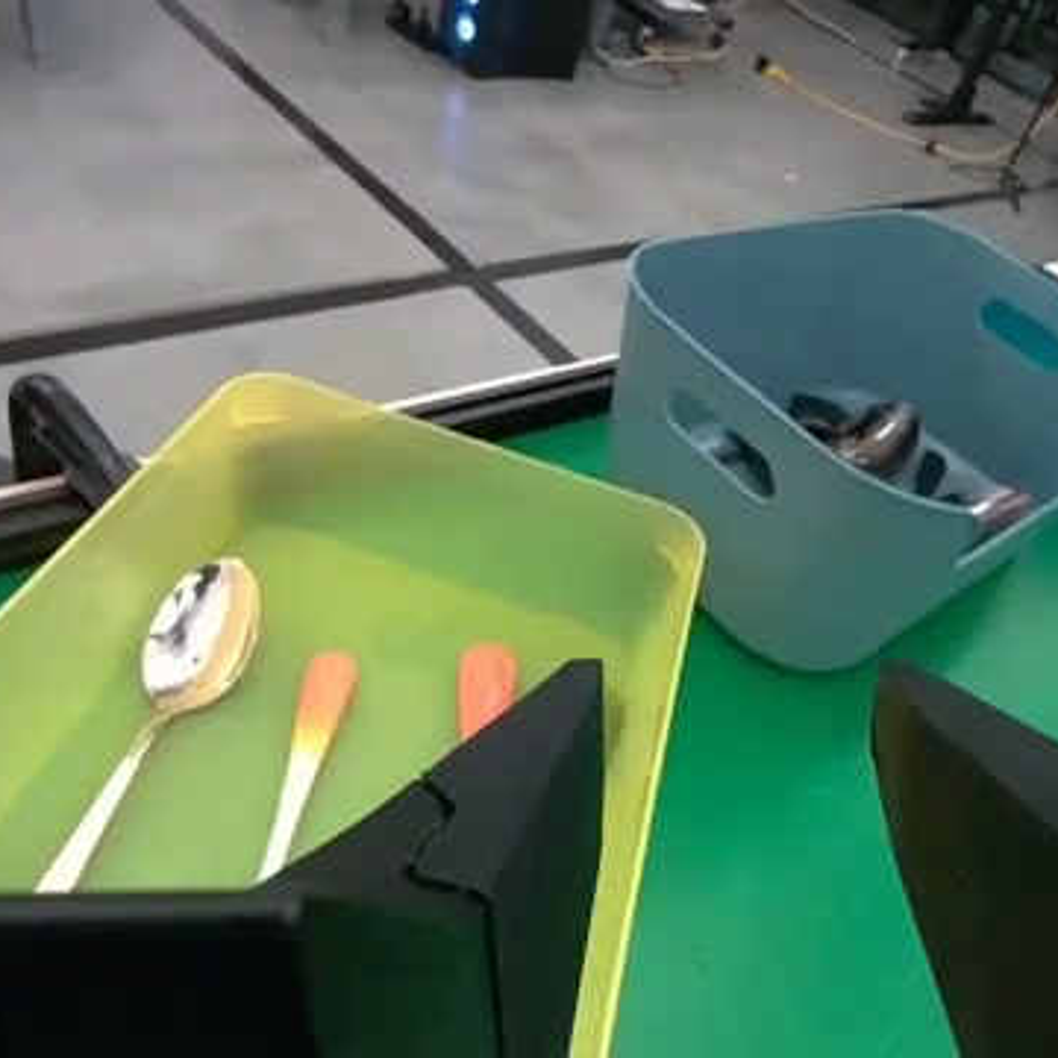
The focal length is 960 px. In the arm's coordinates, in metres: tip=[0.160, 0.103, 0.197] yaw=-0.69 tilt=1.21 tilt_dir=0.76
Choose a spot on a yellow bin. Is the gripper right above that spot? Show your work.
Yellow bin: pixel (424, 545)
Going straight down, the gripper lands: below the picture
Error right in the picture ≈ -0.049 m
Error up in the picture ≈ 0.216 m
Picture right, in the arm's axes = (cos(yaw), sin(yaw)) = (cos(-0.69), sin(-0.69)) = (0.771, -0.637)
Picture up, in the arm's axes = (-sin(yaw), cos(yaw)) = (0.637, 0.771)
Move = error right × picture right + error up × picture up = -0.049 × (0.771, -0.637) + 0.216 × (0.637, 0.771) = (0.100, 0.198) m
Goal = tip + move = (0.160, 0.103) + (0.100, 0.198) = (0.260, 0.301) m
Length of the move = √(0.100² + 0.198²) = 0.222 m
Lined up (within 0.02 m)? 0.222 ≥ 0.02, so no
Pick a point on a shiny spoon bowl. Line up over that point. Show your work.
Shiny spoon bowl: pixel (204, 630)
Going straight down, the gripper lands: below the picture
Error right in the picture ≈ -0.112 m
Error up in the picture ≈ 0.148 m
Picture right, in the arm's axes = (cos(yaw), sin(yaw)) = (cos(-0.69), sin(-0.69)) = (0.771, -0.637)
Picture up, in the arm's axes = (-sin(yaw), cos(yaw)) = (0.637, 0.771)
Move = error right × picture right + error up × picture up = -0.112 × (0.771, -0.637) + 0.148 × (0.637, 0.771) = (0.008, 0.185) m
Goal = tip + move = (0.160, 0.103) + (0.008, 0.185) = (0.168, 0.288) m
Length of the move = √(0.008² + 0.185²) = 0.185 m
Already lined up (within 0.02 m)? 0.185 ≥ 0.02, so no
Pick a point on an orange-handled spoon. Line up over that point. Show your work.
Orange-handled spoon: pixel (327, 692)
Going straight down, the gripper lands: below the picture
Error right in the picture ≈ -0.068 m
Error up in the picture ≈ 0.142 m
Picture right, in the arm's axes = (cos(yaw), sin(yaw)) = (cos(-0.69), sin(-0.69)) = (0.771, -0.637)
Picture up, in the arm's axes = (-sin(yaw), cos(yaw)) = (0.637, 0.771)
Move = error right × picture right + error up × picture up = -0.068 × (0.771, -0.637) + 0.142 × (0.637, 0.771) = (0.038, 0.153) m
Goal = tip + move = (0.160, 0.103) + (0.038, 0.153) = (0.198, 0.256) m
Length of the move = √(0.038² + 0.153²) = 0.158 m
Already lined up (within 0.02 m)? 0.158 ≥ 0.02, so no
